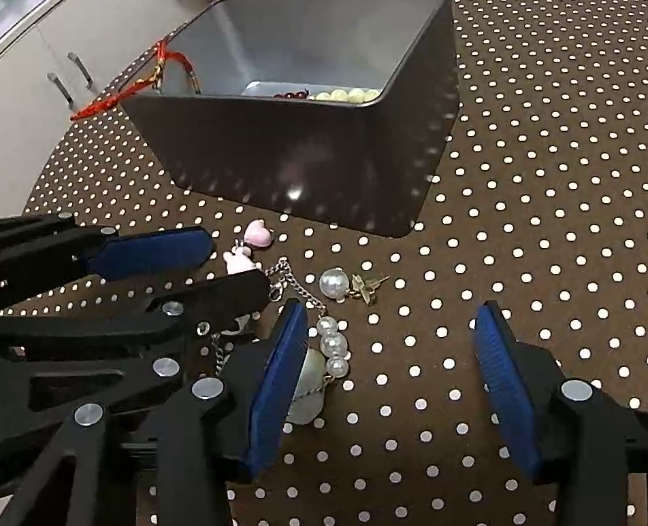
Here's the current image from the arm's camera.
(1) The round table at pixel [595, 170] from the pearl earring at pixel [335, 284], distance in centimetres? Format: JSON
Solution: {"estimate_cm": 12.7}
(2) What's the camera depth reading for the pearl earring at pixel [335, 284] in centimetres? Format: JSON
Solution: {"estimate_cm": 16.0}
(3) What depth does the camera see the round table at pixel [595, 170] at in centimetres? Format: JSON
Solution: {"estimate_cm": 15.8}
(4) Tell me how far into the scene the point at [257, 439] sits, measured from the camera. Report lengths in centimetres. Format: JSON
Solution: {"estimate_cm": 7.3}
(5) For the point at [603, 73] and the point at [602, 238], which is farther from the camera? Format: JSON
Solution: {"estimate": "point at [603, 73]"}
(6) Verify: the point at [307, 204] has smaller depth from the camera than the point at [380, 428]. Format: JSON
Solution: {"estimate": false}
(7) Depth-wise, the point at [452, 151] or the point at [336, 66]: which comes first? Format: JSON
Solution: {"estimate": "point at [452, 151]"}
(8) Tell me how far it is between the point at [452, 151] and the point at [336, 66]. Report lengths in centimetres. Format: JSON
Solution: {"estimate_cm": 8.7}
